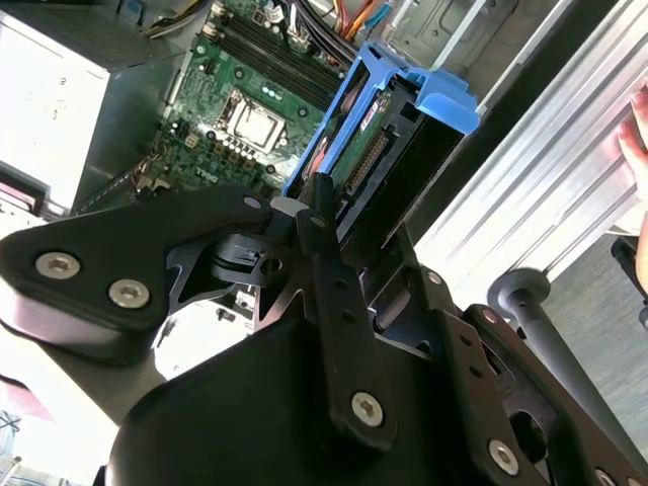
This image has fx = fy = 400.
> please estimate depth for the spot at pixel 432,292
Around 116mm.
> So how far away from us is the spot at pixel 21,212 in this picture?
Its depth is about 327mm.
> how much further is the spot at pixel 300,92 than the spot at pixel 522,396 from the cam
314mm more distance.
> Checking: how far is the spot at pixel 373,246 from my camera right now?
About 140mm.
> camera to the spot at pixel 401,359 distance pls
87mm from the camera.
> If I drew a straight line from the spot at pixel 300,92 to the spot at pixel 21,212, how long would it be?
Close to 273mm.
